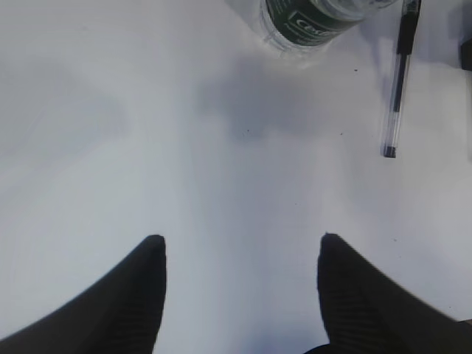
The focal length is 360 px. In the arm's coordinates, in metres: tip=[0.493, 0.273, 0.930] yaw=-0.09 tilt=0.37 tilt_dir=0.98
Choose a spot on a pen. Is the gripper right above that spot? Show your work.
Pen: pixel (410, 14)
Spot straight below the gripper: (202, 198)
Error right in the picture ≈ 0.166 m
Error up in the picture ≈ 0.144 m
Picture right, in the arm's axes = (cos(yaw), sin(yaw)) = (cos(-0.09), sin(-0.09)) = (0.996, -0.090)
Picture up, in the arm's axes = (-sin(yaw), cos(yaw)) = (0.090, 0.996)
Move = error right × picture right + error up × picture up = 0.166 × (0.996, -0.090) + 0.144 × (0.090, 0.996) = (0.178, 0.128) m
Goal = tip + move = (0.493, 0.273) + (0.178, 0.128) = (0.671, 0.401) m
Distance to move = √(0.178² + 0.128²) = 0.219 m
Lined up (within 0.02 m)? 0.219 ≥ 0.02, so no
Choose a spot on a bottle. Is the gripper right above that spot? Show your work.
Bottle: pixel (299, 27)
Spot straight below the gripper: (202, 198)
Error right in the picture ≈ 0.054 m
Error up in the picture ≈ 0.111 m
Picture right, in the arm's axes = (cos(yaw), sin(yaw)) = (cos(-0.09), sin(-0.09)) = (0.996, -0.090)
Picture up, in the arm's axes = (-sin(yaw), cos(yaw)) = (0.090, 0.996)
Move = error right × picture right + error up × picture up = 0.054 × (0.996, -0.090) + 0.111 × (0.090, 0.996) = (0.064, 0.106) m
Goal = tip + move = (0.493, 0.273) + (0.064, 0.106) = (0.557, 0.379) m
Distance to move = √(0.064² + 0.106²) = 0.124 m
Lined up (within 0.02 m)? 0.124 ≥ 0.02, so no
